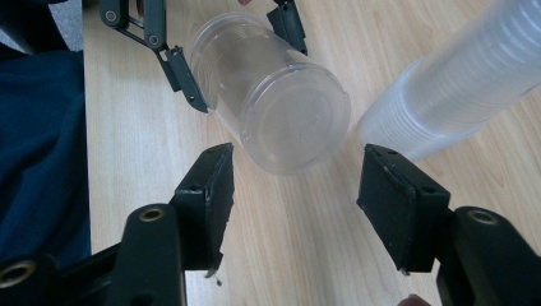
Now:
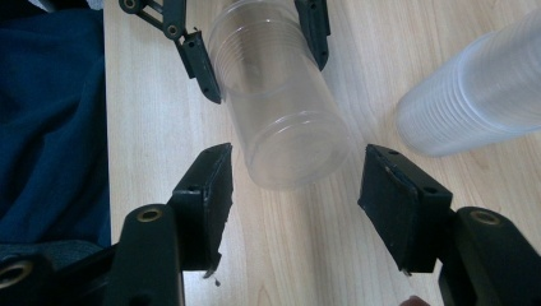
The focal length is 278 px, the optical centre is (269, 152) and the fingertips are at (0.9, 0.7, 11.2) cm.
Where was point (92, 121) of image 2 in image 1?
[72, 155]
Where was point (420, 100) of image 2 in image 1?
[375, 118]
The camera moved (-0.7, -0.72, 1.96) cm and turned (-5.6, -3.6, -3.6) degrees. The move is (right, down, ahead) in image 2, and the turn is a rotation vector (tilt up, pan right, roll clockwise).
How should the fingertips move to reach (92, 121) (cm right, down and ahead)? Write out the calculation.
Same point in image 1: (72, 155)
Lens distortion: small
With the camera's turn undone = (72, 155) rotated by (5.6, 3.6, 3.6) degrees = (97, 117)
Parallax in x = 97 - 92 = 5 px, too small to triangulate
Depth by eye ≈ 27.6 cm
Right of the camera ≈ -17.8 cm
Down from the camera ≈ -3.1 cm
From the fingertips = (right, down, depth) - fingertips = (-17.8, -3.1, 27.6) - (0.9, 0.7, 11.2) = (-18.7, -3.8, 16.4) cm
Between the fingers? no
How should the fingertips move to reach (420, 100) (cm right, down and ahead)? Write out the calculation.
Same point in image 1: (375, 118)
Lens distortion: small
With the camera's turn undone = (375, 118) rotated by (5.6, 3.6, 3.6) degrees = (400, 96)
Parallax in x = 400 - 420 = -20 px
Pixels from centre = 400 - 269 = 131 px
Depth = (focal length · move right - pixels from centre · move ahead) / parallax = (278 · (-0.7) - 131 · 1.96) / (-20) = (-194.6 - 256.76) / (-20) = -451.36 / (-20) = 22.6 cm
Right of the camera = (x - centre x) · depth / focal length = (420 - 269) · 22.6 / 278 = 12.3 cm
Down from the camera = (y - centre y) · depth / focal length = (100 - 152) · 22.6 / 278 = -4.2 cm
From the fingertips = (right, down, depth) - fingertips = (12.3, -4.2, 22.6) - (0.9, 0.7, 11.2) = (11.4, -4.9, 11.4) cm
Between the fingers? no
